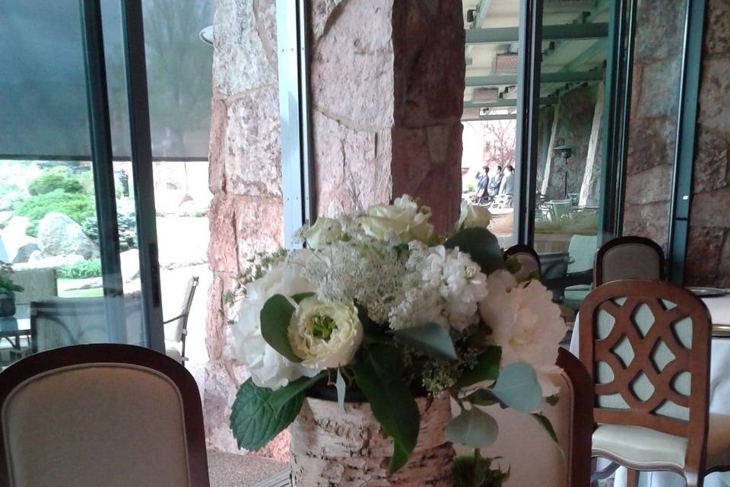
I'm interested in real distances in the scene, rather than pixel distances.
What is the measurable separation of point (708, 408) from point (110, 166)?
193 centimetres

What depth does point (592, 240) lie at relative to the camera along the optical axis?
3.92 meters

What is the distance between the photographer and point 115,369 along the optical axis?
2.97 feet

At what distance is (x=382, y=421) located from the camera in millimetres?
439

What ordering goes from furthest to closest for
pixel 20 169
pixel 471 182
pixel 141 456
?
pixel 471 182 → pixel 20 169 → pixel 141 456

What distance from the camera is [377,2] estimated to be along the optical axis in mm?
1591

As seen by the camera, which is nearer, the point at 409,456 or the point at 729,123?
the point at 409,456

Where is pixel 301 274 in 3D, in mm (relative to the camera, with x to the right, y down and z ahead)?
(-60, 29, 497)

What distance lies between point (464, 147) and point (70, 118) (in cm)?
134

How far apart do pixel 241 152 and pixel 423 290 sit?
1.71 m

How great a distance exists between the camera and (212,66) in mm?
2137

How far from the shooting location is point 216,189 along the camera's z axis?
7.00ft

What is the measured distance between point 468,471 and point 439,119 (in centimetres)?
140

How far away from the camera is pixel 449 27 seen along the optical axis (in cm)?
178

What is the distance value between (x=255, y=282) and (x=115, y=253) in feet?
4.75

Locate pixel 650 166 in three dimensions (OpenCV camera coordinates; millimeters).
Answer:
(2079, -562, 3842)

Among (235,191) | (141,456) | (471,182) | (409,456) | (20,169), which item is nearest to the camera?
(409,456)

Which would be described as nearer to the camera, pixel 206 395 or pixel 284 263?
pixel 284 263

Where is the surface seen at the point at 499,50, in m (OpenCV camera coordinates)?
(1.06, -1.52, 4.15)

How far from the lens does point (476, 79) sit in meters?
4.62

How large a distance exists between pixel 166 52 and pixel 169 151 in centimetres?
44

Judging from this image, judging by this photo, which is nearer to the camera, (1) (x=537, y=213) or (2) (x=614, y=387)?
(2) (x=614, y=387)

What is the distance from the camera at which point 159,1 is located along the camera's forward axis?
213 centimetres
